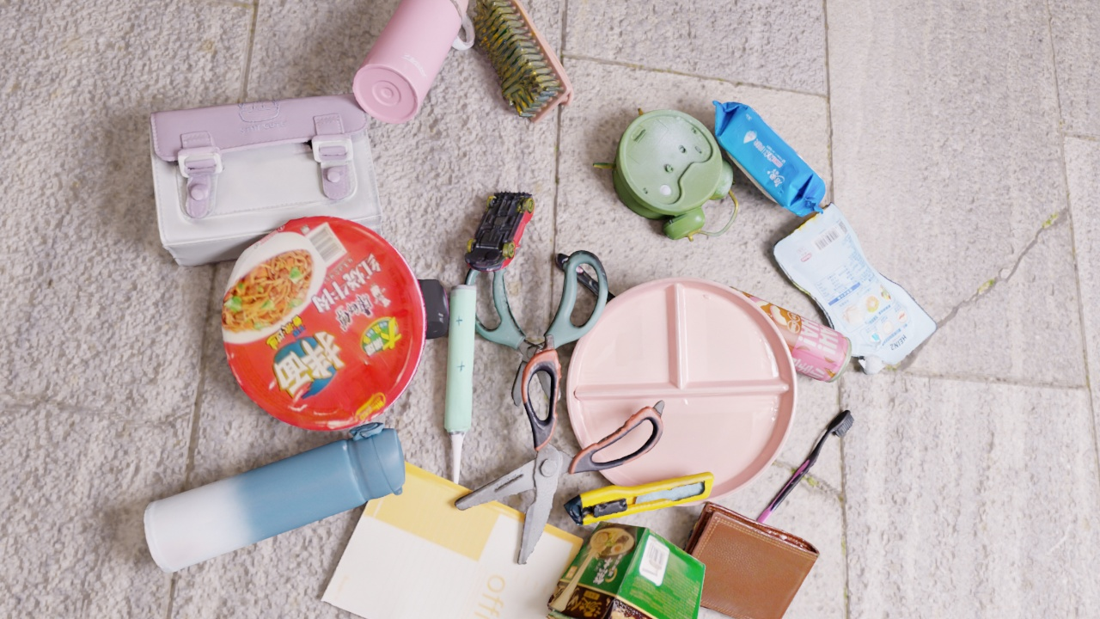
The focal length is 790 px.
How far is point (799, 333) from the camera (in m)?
0.819
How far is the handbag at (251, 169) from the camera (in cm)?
75.5
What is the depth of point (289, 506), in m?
0.662
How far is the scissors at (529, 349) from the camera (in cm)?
79.0
